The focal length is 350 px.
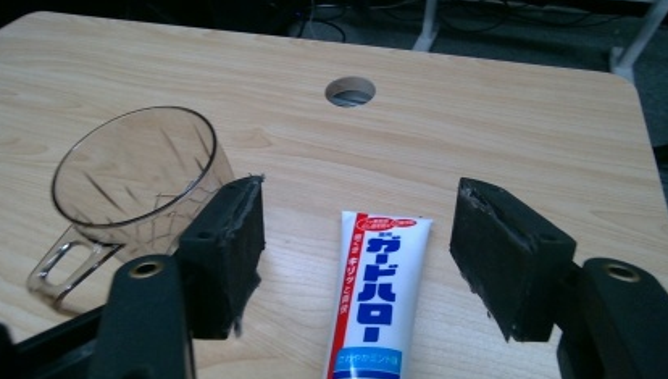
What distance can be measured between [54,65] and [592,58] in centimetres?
171.5

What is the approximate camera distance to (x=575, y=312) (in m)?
0.067

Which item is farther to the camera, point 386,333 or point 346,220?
point 346,220

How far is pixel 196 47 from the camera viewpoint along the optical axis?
42.4 cm

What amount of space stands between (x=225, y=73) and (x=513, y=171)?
1.000 ft

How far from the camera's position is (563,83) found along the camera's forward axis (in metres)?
0.329

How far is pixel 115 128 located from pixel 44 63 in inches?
14.46

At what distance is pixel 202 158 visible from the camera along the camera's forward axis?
212mm

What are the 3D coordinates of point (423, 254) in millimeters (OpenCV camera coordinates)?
(54, 39, 214)

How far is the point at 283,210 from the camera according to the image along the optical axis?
26.2cm

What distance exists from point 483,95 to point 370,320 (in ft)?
0.806

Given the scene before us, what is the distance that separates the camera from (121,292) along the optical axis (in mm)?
59

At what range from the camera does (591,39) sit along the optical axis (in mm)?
1473

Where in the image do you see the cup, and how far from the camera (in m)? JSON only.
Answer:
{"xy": [131, 191], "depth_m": 0.208}

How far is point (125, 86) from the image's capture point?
1.262 feet

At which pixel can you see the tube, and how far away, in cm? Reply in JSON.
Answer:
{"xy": [376, 300], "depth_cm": 18.3}

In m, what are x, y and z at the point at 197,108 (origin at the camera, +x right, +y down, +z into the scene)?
(-0.137, -0.081, 0.348)

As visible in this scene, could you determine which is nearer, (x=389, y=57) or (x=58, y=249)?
(x=58, y=249)

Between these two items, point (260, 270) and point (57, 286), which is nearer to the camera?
point (57, 286)
